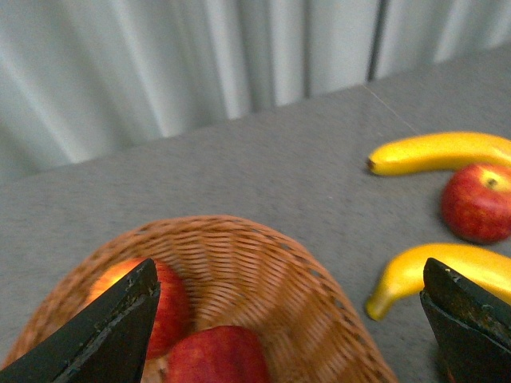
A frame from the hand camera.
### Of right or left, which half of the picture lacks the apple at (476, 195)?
Left

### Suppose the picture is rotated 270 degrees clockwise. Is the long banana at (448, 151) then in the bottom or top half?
Top

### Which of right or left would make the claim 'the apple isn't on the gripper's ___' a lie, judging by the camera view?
Right

